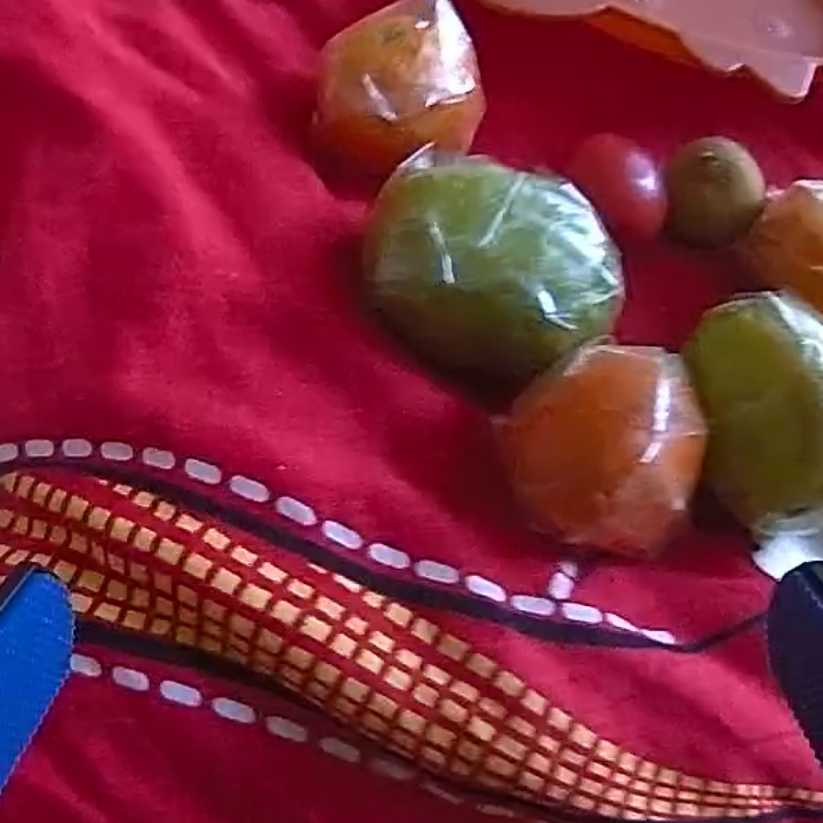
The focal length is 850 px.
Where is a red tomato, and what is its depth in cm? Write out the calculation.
Position in the image: (617, 173)
Edge pixels: (586, 139), (661, 230)
Apparent size = √((661 - 586)² + (230 - 139)²) = 118 px
True size ≈ 2.8 cm
Depth = focal length · true size / apparent size = 850 · 2.8 / 118 = 20.2 cm
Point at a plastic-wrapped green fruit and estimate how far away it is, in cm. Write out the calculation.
Position in the image: (495, 267)
Edge pixels: (366, 242), (623, 298)
Apparent size = √((623 - 366)² + (298 - 242)²) = 263 px
True size ≈ 5.3 cm
Depth = focal length · true size / apparent size = 850 · 5.3 / 263 = 17.1 cm
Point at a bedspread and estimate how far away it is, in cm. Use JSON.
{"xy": [387, 815], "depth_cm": 13.1}
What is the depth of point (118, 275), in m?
0.166
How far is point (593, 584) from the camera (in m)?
0.151
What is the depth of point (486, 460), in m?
0.162
